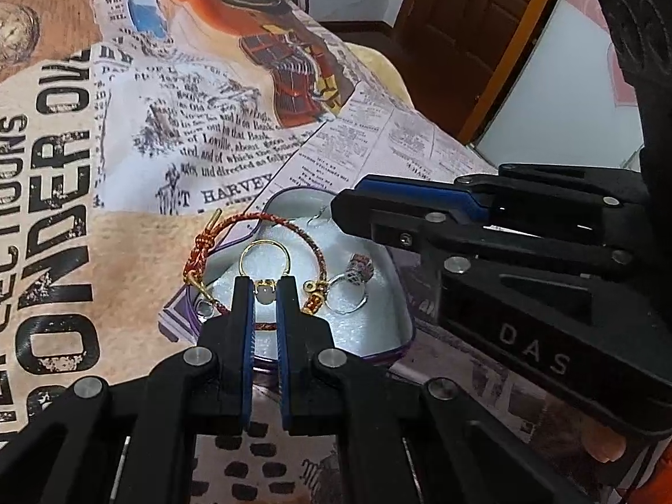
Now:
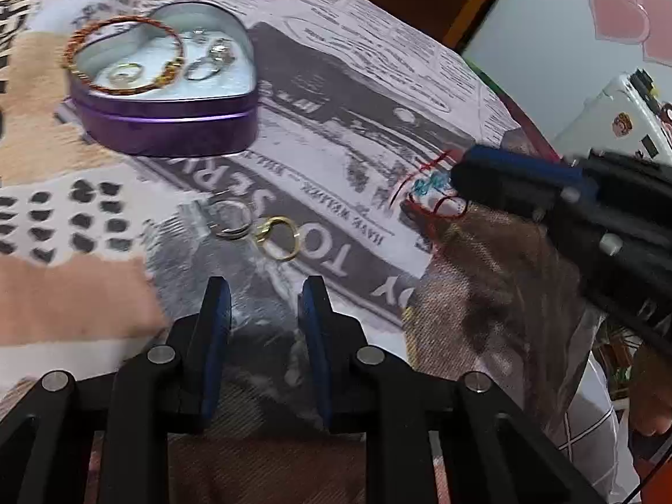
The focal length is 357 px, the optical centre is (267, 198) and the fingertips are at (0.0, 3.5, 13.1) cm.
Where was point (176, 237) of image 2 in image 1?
[334, 473]
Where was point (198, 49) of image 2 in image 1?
[333, 264]
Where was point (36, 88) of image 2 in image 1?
[128, 289]
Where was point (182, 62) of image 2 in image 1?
[323, 286]
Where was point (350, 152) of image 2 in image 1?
[476, 359]
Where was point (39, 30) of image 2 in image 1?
[119, 209]
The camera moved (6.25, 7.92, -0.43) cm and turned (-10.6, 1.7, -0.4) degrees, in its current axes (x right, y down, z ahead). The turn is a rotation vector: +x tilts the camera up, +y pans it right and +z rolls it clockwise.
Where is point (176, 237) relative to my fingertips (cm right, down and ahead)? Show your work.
Match in image 1: (334, 473)
Lens distortion: too large to triangulate
Depth by eye ≈ 14.4 cm
Right of the camera = (x − centre x) × depth / focal length = (176 − 267) × 14.4 / 357 = -3.7 cm
Down from the camera = (y − centre y) × depth / focal length = (237 − 198) × 14.4 / 357 = 1.6 cm
From the fingertips = (right, down, depth) − fingertips = (-3.7, 1.6, 14.4) − (0.0, 3.5, 13.1) = (-3.7, -1.9, 1.3) cm
Between the fingers? no
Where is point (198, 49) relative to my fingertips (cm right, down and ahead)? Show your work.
Match in image 1: (333, 264)
Lens distortion: too large to triangulate
Depth by eye ≈ 17.4 cm
Right of the camera ≈ -3.6 cm
Down from the camera ≈ -7.8 cm
From the fingertips = (right, down, depth) − fingertips = (-3.6, -7.8, 17.4) − (0.0, 3.5, 13.1) = (-3.6, -11.3, 4.3) cm
Between the fingers? no
